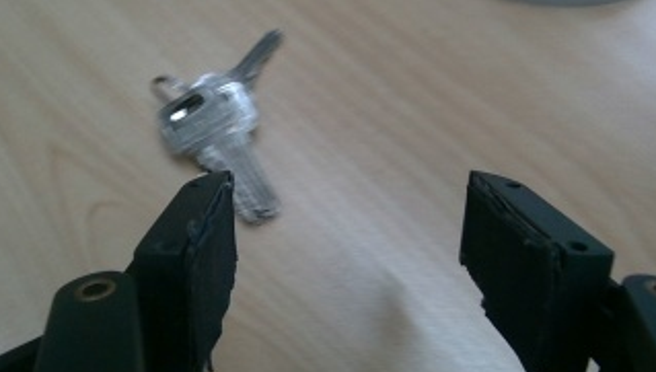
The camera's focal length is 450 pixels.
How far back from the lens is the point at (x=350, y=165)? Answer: Roughly 16.1 cm.
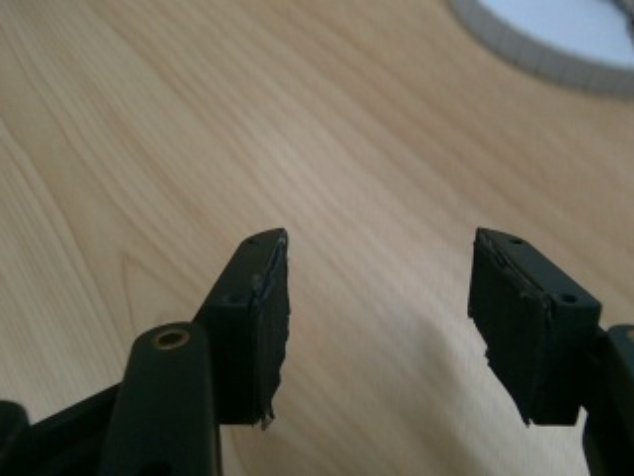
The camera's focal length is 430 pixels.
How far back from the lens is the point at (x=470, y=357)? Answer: Roughly 13.4 cm.
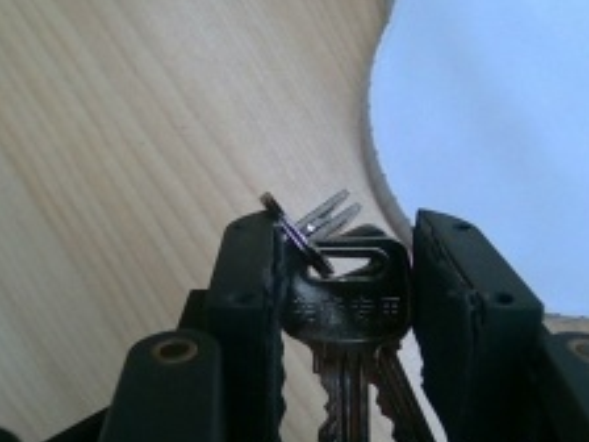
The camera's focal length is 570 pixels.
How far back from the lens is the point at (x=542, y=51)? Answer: Roughly 24.8 cm.
